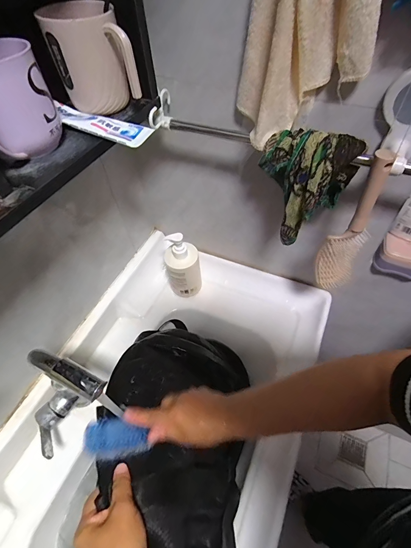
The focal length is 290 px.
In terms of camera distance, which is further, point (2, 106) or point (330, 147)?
point (330, 147)

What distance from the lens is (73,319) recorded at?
621 mm

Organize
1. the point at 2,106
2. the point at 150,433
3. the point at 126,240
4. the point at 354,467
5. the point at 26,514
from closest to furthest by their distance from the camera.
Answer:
the point at 2,106, the point at 150,433, the point at 26,514, the point at 126,240, the point at 354,467

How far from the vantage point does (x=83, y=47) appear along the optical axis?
1.094 ft

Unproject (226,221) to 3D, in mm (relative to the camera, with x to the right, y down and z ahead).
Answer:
(49, -120, 658)

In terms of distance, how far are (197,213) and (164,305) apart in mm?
248

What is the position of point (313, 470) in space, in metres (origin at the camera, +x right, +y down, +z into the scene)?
(0.417, 0.752, 1.126)

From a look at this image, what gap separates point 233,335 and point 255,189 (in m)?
0.340

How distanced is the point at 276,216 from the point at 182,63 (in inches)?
12.35

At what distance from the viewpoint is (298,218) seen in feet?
1.418

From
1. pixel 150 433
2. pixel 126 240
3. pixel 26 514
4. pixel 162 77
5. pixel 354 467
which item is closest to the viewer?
pixel 150 433

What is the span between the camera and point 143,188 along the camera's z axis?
0.664m

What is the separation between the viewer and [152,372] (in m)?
0.535

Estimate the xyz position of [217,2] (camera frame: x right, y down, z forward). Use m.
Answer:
(0.016, -0.343, 0.358)

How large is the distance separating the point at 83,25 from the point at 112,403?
1.505 ft

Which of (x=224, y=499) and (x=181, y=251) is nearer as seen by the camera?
(x=224, y=499)

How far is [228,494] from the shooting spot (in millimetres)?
501

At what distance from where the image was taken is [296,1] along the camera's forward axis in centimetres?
28.9

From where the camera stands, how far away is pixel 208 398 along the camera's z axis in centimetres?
40.3

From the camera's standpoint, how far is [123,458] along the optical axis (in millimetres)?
403

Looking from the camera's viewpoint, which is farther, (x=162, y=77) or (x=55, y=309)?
(x=55, y=309)

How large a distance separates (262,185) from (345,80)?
0.222 meters

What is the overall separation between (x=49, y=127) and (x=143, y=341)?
1.277 ft
